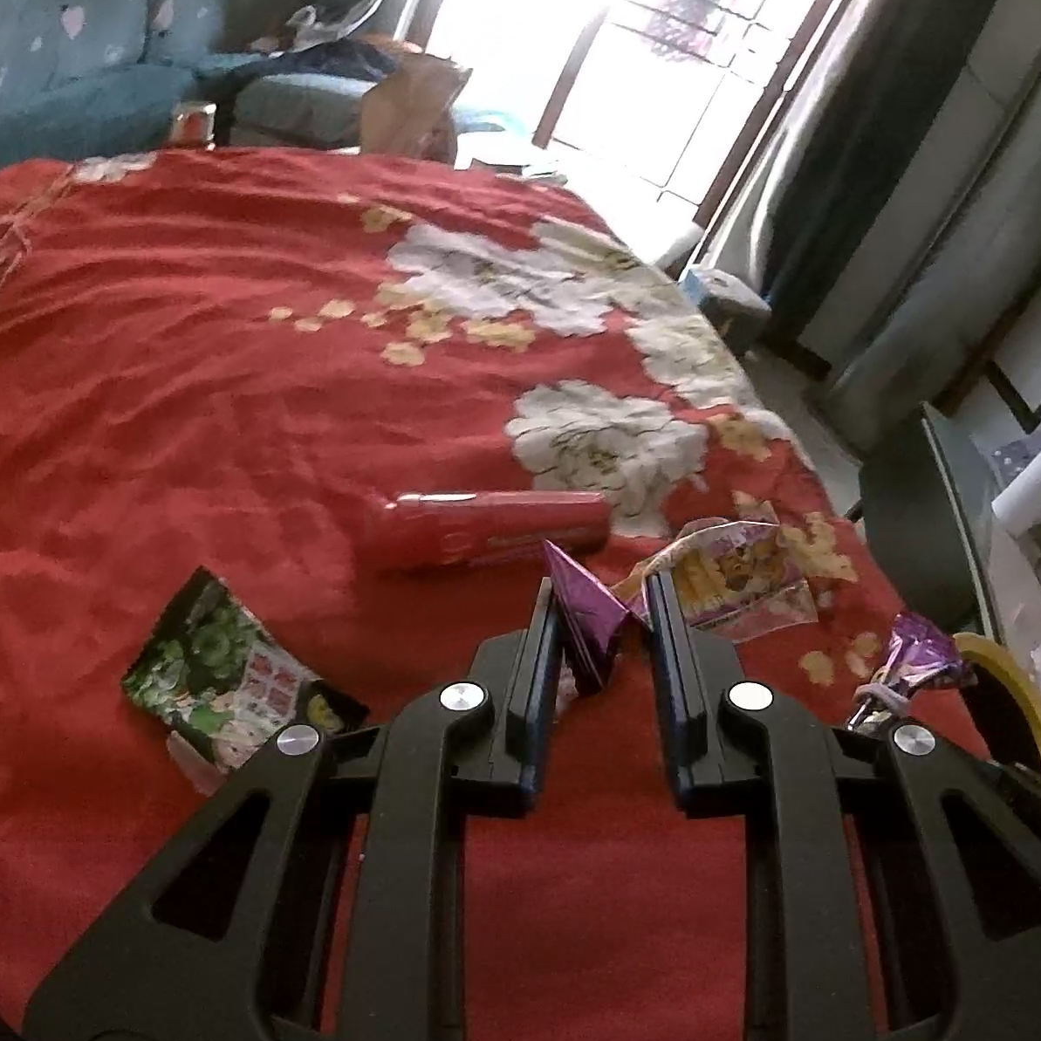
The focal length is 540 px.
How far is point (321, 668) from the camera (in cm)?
14.3
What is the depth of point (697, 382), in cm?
33.7
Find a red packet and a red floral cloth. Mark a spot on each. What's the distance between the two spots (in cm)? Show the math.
Red packet: pixel (496, 530), depth ≈ 18.4 cm
Red floral cloth: pixel (208, 351), depth ≈ 20.0 cm
Offset in the image plane ≈ 16.7 cm
Depth offset = 20.0 - 18.4 = 1.6 cm
Distance = sqrt(offset in the image plane^2 + depth offset^2) = sqrt(16.7^2 + 1.6^2) = 16.8 cm
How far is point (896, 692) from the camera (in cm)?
15.0
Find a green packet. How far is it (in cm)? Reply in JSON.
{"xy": [234, 674], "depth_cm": 11.9}
